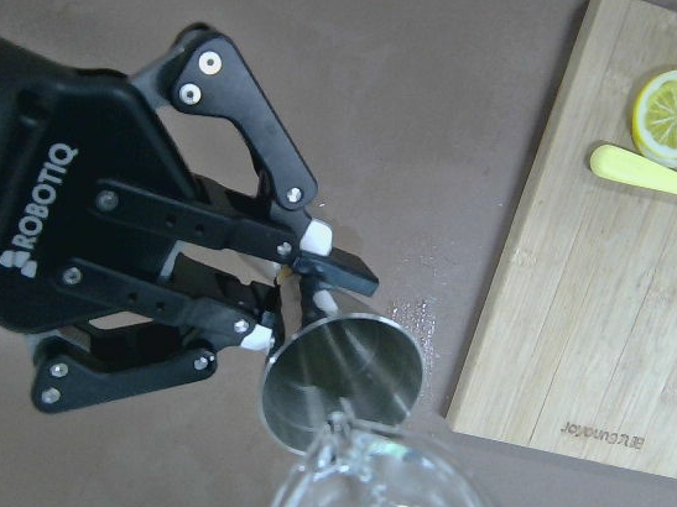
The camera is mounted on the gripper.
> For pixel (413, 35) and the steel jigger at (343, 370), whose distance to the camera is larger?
Pixel (413, 35) is deeper.
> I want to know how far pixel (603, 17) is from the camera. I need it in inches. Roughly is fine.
It's about 15 inches away.
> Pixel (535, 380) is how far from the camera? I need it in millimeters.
435 millimeters or so.
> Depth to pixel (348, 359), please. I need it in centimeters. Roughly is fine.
Approximately 19 centimeters.
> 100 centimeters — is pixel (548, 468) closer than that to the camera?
Yes.
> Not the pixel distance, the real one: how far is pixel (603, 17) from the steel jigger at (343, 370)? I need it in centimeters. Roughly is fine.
About 32 centimeters.
